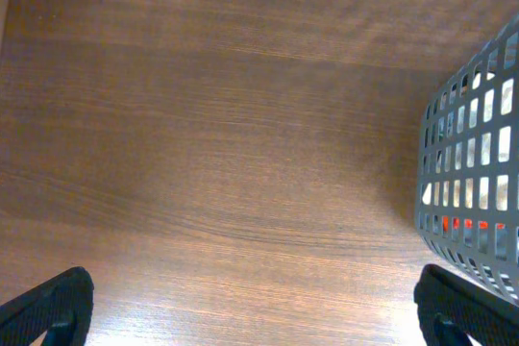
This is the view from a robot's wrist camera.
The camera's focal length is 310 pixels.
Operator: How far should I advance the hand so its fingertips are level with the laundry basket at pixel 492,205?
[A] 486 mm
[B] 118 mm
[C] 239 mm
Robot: [B]
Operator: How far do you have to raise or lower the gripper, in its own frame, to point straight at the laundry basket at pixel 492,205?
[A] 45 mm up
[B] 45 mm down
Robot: [B]
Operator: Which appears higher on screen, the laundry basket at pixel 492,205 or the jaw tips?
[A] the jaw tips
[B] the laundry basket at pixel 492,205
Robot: [B]
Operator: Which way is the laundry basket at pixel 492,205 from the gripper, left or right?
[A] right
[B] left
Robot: [A]
